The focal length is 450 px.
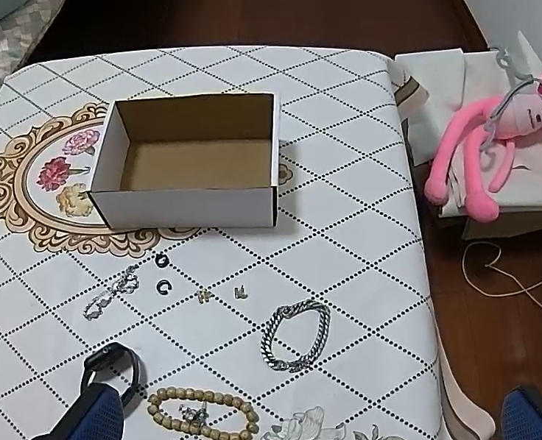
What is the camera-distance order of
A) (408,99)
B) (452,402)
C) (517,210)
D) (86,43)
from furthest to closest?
(86,43)
(517,210)
(408,99)
(452,402)

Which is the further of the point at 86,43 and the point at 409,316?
the point at 86,43

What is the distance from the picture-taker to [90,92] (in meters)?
0.570

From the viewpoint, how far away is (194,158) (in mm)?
504

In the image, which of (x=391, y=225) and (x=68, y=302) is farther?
(x=391, y=225)

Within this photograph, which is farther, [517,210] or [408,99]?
[517,210]

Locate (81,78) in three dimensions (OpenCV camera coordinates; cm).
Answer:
(-27.1, -20.3, 58.5)

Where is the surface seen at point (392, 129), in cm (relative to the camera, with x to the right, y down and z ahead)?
(14.4, -11.0, 52.6)

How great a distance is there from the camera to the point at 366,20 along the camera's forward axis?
1.365 m

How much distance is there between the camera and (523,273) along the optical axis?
89.5 cm

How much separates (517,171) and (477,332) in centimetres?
34.1

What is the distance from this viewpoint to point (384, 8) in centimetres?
140.5

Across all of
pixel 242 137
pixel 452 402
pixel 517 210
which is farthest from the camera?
pixel 517 210

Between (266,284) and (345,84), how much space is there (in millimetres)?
290

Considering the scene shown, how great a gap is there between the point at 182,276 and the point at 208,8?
4.026ft

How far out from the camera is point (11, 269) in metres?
0.440

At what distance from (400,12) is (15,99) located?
1270 mm

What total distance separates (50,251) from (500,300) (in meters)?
0.851

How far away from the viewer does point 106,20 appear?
54.45 inches

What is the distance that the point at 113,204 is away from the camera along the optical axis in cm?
42.3

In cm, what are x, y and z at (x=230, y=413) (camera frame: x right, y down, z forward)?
(-3.8, 16.7, 37.0)

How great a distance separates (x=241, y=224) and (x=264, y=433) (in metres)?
0.203

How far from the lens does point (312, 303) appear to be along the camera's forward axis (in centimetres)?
41.6
